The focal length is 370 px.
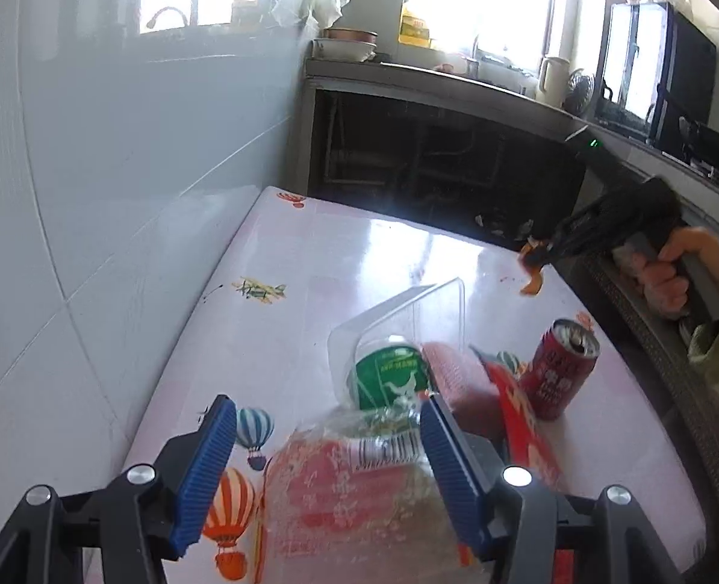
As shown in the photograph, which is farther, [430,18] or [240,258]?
[430,18]

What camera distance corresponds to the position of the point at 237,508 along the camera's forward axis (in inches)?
7.78

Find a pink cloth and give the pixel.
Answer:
(454, 383)

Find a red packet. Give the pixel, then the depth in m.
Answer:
(522,439), 0.223 m

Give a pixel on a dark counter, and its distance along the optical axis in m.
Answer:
(444, 88), 1.045 m

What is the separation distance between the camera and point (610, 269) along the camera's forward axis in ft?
3.270

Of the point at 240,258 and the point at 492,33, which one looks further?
the point at 492,33

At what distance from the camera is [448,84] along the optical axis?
1034 mm

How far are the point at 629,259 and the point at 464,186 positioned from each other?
78.3 centimetres

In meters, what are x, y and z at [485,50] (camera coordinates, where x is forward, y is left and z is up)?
(1.395, -0.617, 1.135)

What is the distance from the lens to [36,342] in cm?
14.4

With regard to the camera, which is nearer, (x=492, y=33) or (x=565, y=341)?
(x=565, y=341)

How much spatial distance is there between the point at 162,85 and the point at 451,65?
155.6cm

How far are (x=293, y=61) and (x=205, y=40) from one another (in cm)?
62.6

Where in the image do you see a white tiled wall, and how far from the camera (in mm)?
[21, 180], 118 mm

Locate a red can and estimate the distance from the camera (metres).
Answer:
(561, 375), 0.303 metres

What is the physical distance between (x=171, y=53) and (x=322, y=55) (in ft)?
3.244

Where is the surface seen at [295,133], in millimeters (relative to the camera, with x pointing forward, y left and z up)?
(1054, 188, 493)

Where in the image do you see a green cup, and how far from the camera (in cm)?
(386, 377), 26.2 cm

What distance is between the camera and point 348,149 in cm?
158.6

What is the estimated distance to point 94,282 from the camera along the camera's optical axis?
203 millimetres

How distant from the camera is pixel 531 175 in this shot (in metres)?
1.455

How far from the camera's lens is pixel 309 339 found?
0.350m
